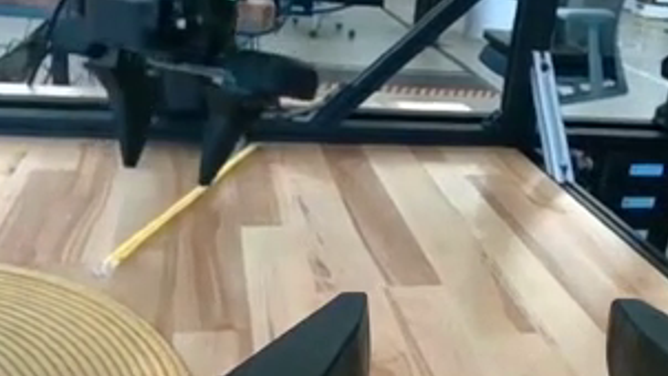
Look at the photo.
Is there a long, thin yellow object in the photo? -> Yes, a long, thin yellow object is in view.
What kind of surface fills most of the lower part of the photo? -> It is a wooden tabletop made of light and darker brown strips.
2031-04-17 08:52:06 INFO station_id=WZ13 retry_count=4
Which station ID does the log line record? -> The log line records the station ID WZ13.
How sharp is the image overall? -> Somewhat soft and blurry
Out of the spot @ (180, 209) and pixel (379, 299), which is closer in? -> pixel (379, 299)
